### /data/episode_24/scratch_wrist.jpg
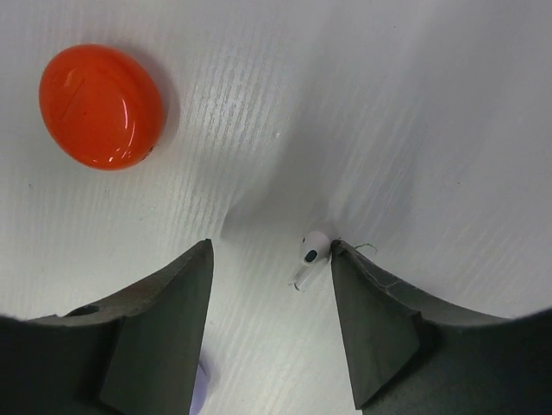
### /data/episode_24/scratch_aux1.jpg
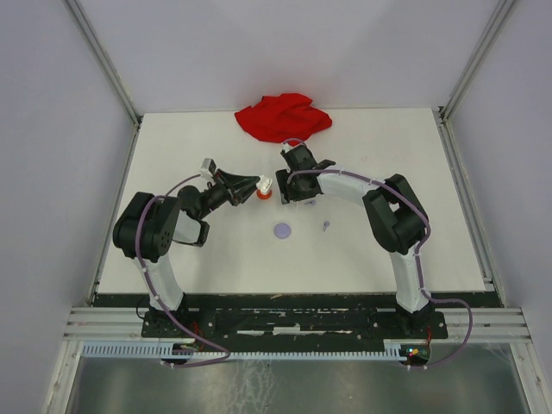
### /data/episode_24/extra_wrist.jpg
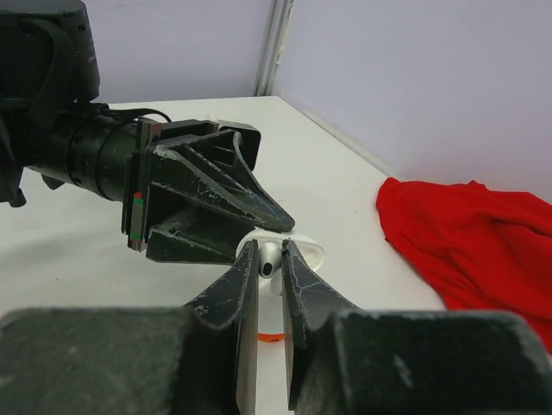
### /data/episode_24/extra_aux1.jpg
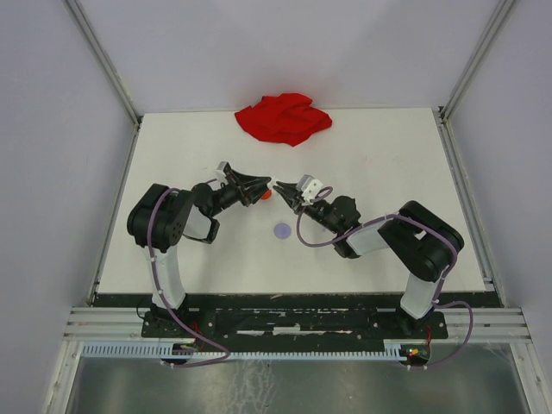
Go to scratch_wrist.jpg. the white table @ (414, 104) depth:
12.5 cm
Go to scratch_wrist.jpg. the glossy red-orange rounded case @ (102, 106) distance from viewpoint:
12.6 cm
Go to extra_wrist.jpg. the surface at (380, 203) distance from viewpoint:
51.1 cm
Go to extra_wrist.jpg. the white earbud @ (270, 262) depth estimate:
15.3 cm
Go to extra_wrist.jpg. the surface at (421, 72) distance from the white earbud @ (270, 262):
48.0 cm
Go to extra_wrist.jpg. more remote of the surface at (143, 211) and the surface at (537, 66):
the surface at (537, 66)
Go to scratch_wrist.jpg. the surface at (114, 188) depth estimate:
16.1 cm
